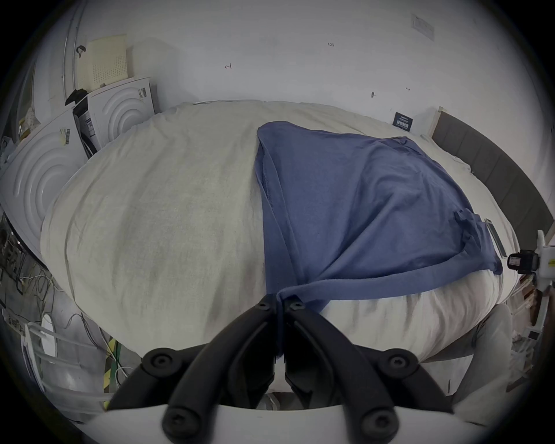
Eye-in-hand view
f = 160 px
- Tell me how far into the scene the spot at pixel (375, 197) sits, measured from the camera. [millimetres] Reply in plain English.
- The spot at pixel (375, 197) appears at a camera distance of 226 mm.
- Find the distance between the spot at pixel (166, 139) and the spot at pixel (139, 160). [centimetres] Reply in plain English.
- The spot at pixel (139, 160) lies at a distance from the spot at pixel (166, 139) of about 11.0 cm.
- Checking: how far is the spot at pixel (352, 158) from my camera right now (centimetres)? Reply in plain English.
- The spot at pixel (352, 158) sits 29.7 cm from the camera.
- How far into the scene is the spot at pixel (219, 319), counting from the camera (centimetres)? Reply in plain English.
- The spot at pixel (219, 319) has a depth from the camera of 12.2 cm.
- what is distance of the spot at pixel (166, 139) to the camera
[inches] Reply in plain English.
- The camera is separated from the spot at pixel (166, 139) by 14.2 in.
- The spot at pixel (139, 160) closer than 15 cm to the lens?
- no
